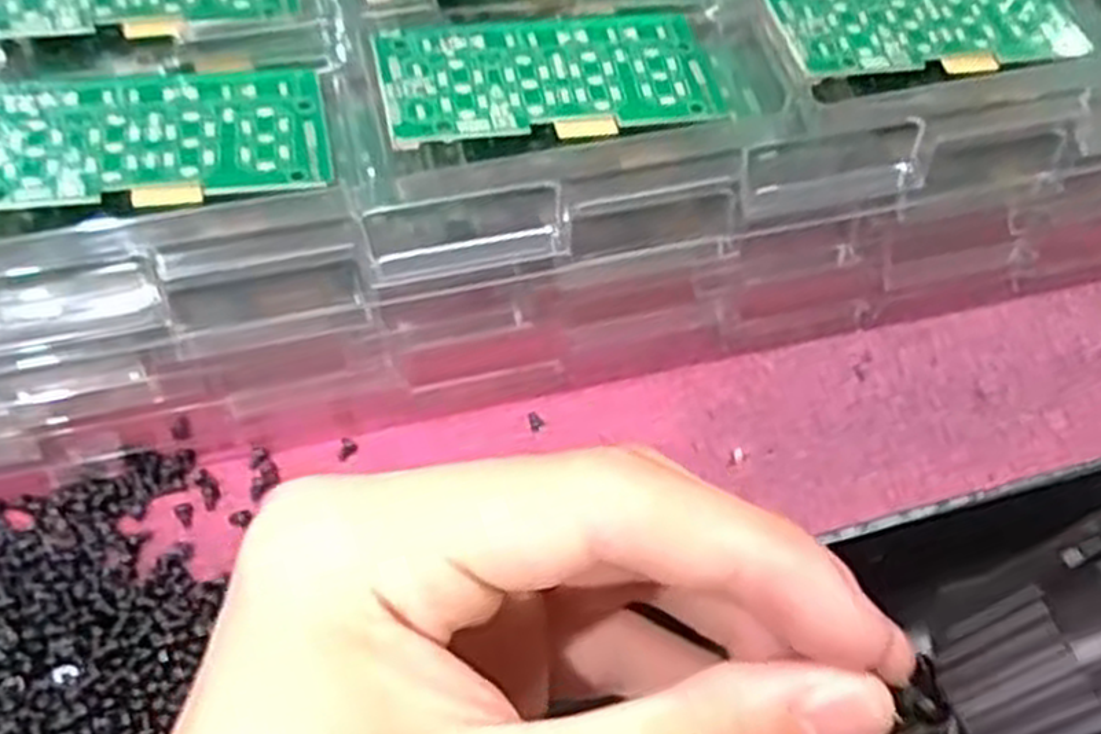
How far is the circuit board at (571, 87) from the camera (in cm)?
30.6
